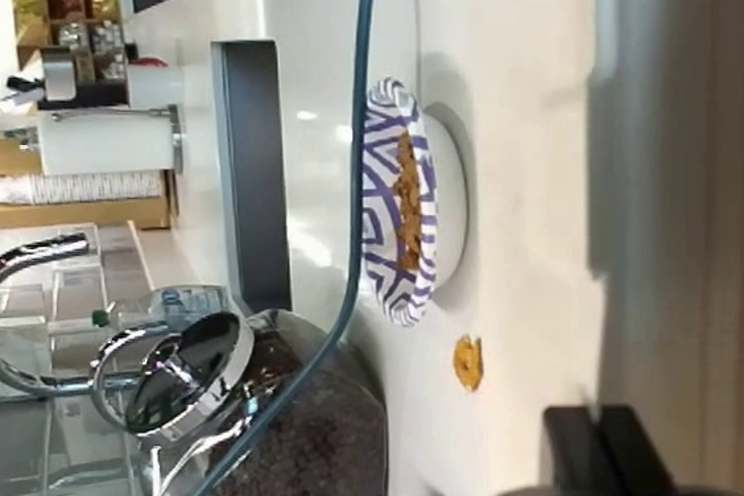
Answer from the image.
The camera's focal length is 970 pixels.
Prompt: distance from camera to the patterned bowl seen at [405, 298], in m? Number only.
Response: 0.616

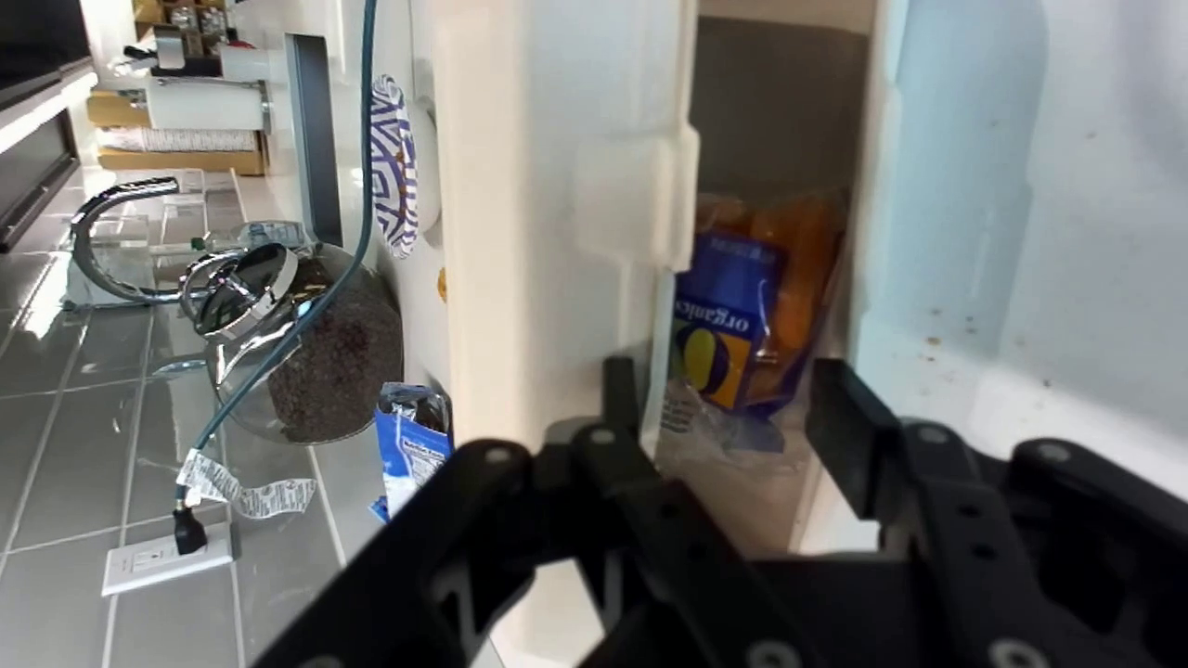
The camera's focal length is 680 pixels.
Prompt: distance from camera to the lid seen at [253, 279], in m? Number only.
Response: 0.740

